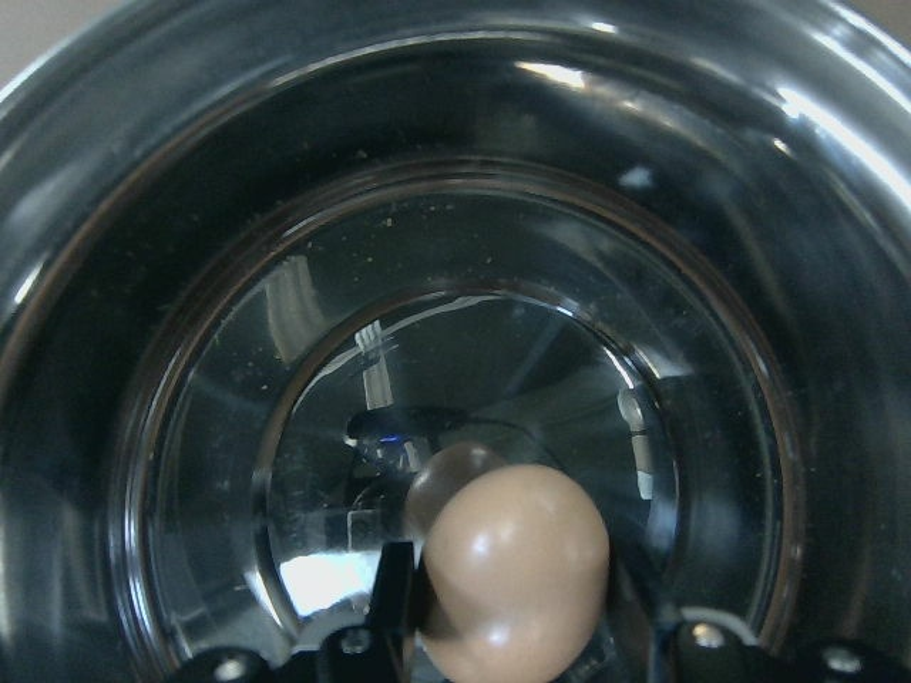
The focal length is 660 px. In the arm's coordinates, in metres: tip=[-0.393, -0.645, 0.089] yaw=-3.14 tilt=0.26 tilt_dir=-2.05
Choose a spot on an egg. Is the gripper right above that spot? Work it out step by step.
Egg: pixel (513, 569)
Going straight down, the gripper lands at: (510, 580)
Offset right in the picture ≈ -0.003 m
Offset up in the picture ≈ 0.007 m
Picture right, in the arm's axes = (cos(yaw), sin(yaw)) = (cos(-3.14), sin(-3.14)) = (-1.000, -0.002)
Picture up, in the arm's axes = (-sin(yaw), cos(yaw)) = (0.002, -1.000)
Move = offset right * picture right + offset up * picture up = -0.003 * (-1.000, -0.002) + 0.007 * (0.002, -1.000) = (0.003, -0.007) m
Target = tip + move = (-0.393, -0.645) + (0.003, -0.007) = (-0.390, -0.652) m
Length of the move = sqrt(0.003^2 + (-0.007)^2) = 0.008 m
Lined up (within 0.02 m)? 0.008 < 0.02, so yes
